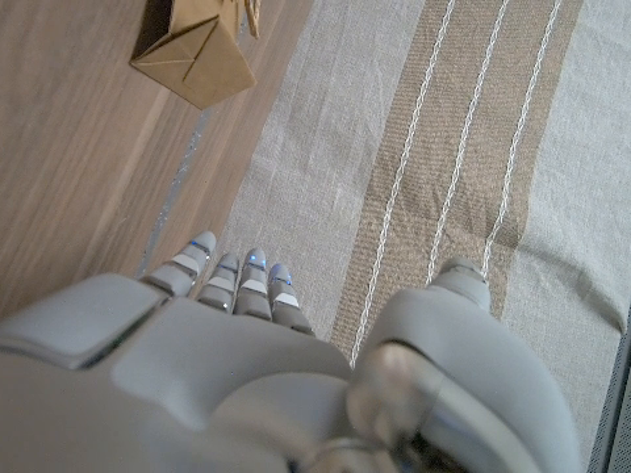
Prompt: What depth does the camera see the paper bag at <196, 50> at?
(a) 19.2 centimeters (b) 41.9 centimeters
Response: (a)

Prompt: Depth-wise, which is further back, pixel <539, 109> or pixel <174, 189>?
(a) pixel <174, 189> (b) pixel <539, 109>
Response: (b)

Prompt: Which has the larger distance to the camera, pixel <47, 61> or pixel <548, 195>?
(a) pixel <47, 61> (b) pixel <548, 195>
Response: (b)

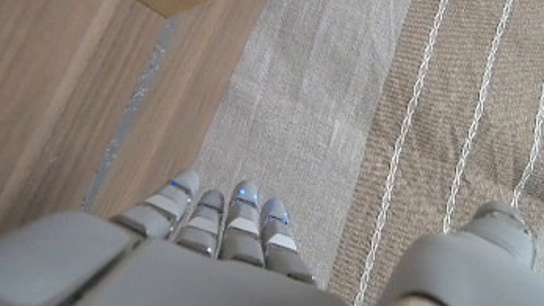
Prompt: What depth does the camera see the striped curtain at <500, 71> at?
(a) 8.5 centimeters (b) 57.3 centimeters (c) 30.4 centimeters (d) 16.1 centimeters
Response: (b)

Prompt: Depth-wise, which is further back, pixel <218, 49> or pixel <464, 27>?
(a) pixel <464, 27> (b) pixel <218, 49>
Response: (a)

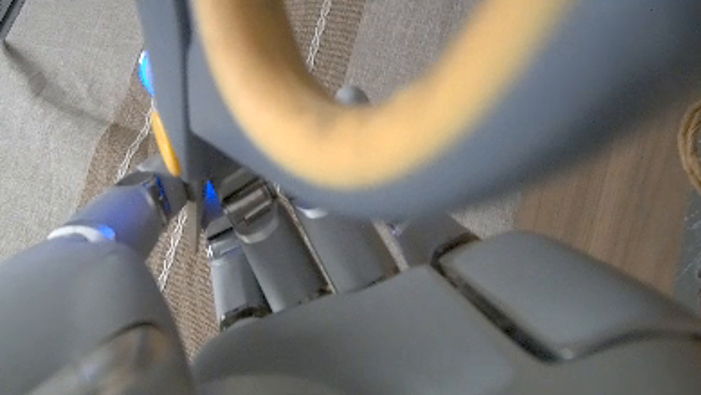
Prompt: What depth does the camera see pixel <570, 226> at?
(a) 26.9 centimeters (b) 59.3 centimeters (c) 18.2 centimeters (d) 40.0 centimeters
Response: (d)

